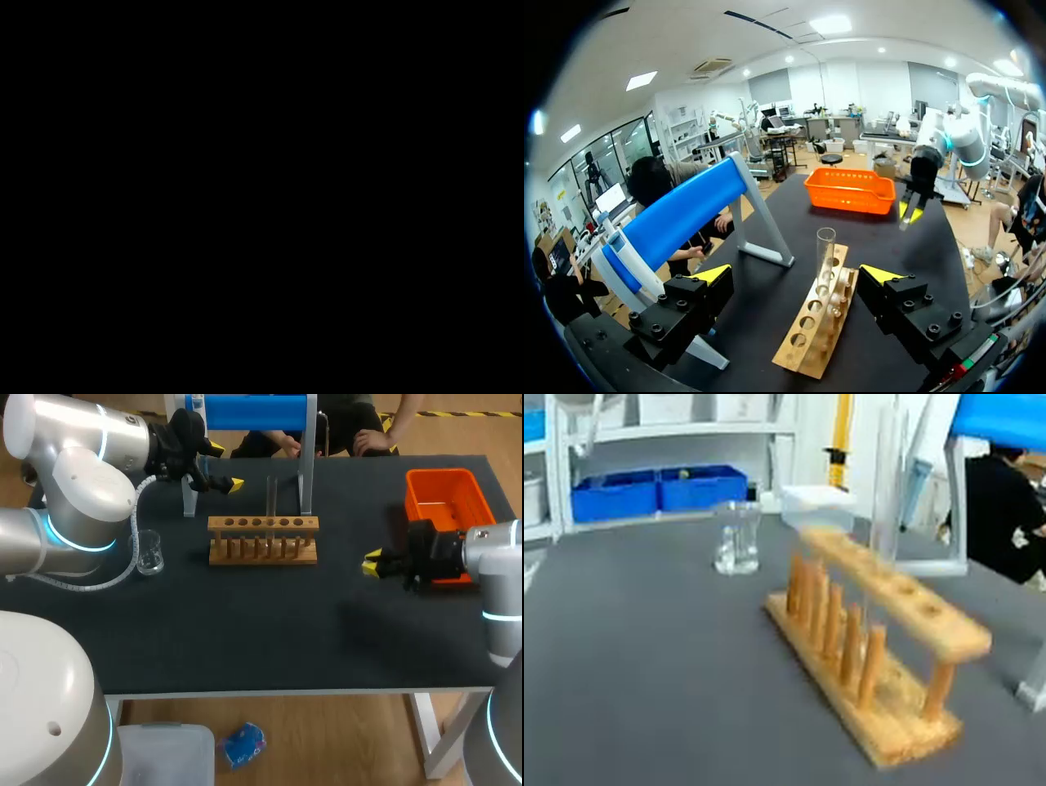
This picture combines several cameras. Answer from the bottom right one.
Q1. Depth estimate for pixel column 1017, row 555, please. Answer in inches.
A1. 64.3

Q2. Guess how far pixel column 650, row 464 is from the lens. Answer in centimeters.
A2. 227.1

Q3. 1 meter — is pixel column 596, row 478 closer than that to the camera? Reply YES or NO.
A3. NO

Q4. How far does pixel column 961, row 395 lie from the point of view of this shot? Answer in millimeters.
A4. 415

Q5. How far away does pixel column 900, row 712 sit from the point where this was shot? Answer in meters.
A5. 0.265

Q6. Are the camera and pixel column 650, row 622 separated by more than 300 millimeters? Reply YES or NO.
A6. YES

